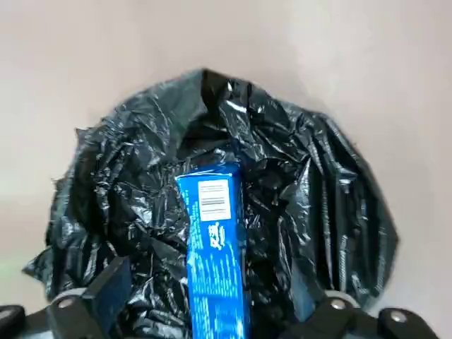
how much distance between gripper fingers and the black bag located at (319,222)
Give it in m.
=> 0.117 m
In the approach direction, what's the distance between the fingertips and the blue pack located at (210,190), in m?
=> 0.084 m
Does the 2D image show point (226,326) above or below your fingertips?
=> below
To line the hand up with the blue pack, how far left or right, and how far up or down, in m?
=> 0.007 m to the left, then 0.026 m up
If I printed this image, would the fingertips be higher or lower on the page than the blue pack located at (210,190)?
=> lower
